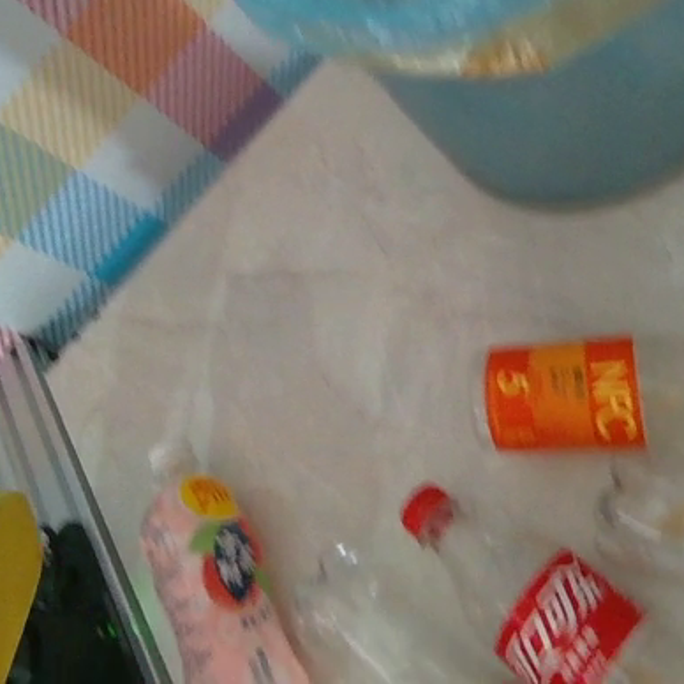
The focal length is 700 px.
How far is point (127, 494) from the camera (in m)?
0.540
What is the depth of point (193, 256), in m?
0.608
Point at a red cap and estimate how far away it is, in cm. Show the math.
Pixel: (429, 506)
Edges: (406, 530), (444, 492)
Span in the image = sqrt((444 - 406)**2 + (530 - 492)**2) = 54 px
Physical span ~ 2.9 cm
Distance from the camera = focal length * physical span / span in the image = 700 * 2.9 / 54 = 37.6 cm
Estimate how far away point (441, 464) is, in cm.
42.5
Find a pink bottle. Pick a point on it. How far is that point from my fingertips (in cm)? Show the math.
Where the fingertips would meet: pixel (364, 524), depth ~ 9.3 cm
Pink bottle: pixel (198, 543), depth ~ 41.7 cm
Forward = object depth - fingertip depth = 41.7 - 9.3 = 32.4 cm
Right of the fingertips ~ -9.5 cm
Down from the fingertips ~ 13.4 cm
Straight-line distance = sqrt(forward**2 + right**2 + down**2) = sqrt(32.4**2 + (-9.5)**2 + 13.4**2) = 36.3 cm
